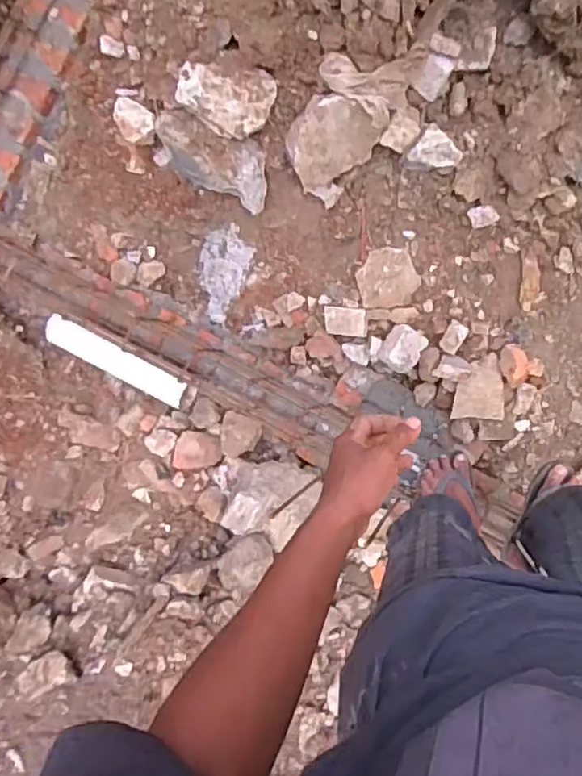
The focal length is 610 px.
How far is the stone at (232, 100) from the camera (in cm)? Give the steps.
Endpoints: (174, 95), (277, 95)
Actual size ≈ 21.3 cm
Size in pixels = 277 - 174 = 103 px
Depth = focal length × actual size / size in pixels = 610 × 21.3 / 103 = 126.1 cm
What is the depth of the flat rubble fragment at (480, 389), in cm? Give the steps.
Endpoints: (488, 356), (487, 420)
Actual size ≈ 15.5 cm
Size in pixels = √((488 - 487)² + (420 - 356)²) = 64 px
Depth = focal length × actual size / size in pixels = 610 × 15.5 / 64 = 147.7 cm
